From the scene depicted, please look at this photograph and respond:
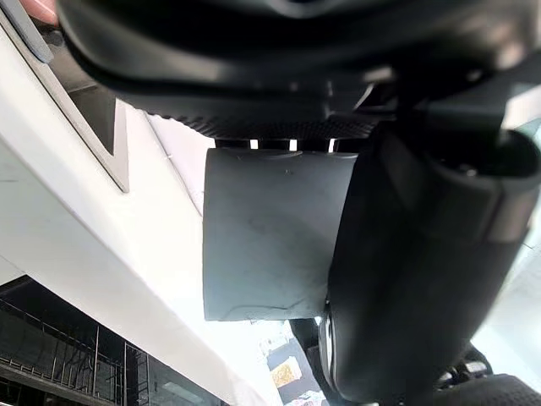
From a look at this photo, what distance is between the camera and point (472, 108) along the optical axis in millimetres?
47

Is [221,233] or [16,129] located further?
[16,129]

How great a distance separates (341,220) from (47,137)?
0.16 metres

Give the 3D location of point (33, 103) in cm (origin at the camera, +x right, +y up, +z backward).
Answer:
(-13.3, 6.0, -13.2)

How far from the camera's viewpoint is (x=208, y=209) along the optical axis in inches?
3.31

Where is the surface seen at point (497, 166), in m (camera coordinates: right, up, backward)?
(0.039, 0.009, -0.046)

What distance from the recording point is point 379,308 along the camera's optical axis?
6.0cm

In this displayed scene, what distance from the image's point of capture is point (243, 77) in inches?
1.87

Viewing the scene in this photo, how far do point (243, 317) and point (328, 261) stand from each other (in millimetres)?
37

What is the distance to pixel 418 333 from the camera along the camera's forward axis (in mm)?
59

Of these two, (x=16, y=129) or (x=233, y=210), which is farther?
(x=16, y=129)

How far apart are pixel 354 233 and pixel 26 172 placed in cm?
13.5

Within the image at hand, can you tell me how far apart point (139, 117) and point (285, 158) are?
1.799 ft

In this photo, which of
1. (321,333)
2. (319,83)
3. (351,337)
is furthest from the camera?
(321,333)

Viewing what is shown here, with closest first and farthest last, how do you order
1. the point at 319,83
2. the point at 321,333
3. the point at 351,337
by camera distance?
the point at 319,83, the point at 351,337, the point at 321,333

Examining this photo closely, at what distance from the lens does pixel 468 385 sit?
3.33 inches

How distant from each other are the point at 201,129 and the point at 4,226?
112mm

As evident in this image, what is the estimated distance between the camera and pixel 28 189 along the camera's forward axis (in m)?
0.11

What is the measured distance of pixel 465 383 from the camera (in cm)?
8.7

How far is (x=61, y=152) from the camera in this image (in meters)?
0.14

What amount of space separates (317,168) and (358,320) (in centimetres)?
4.9

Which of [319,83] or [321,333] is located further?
[321,333]

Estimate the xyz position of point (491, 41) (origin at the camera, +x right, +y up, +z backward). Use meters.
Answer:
(0.034, 0.028, -0.040)
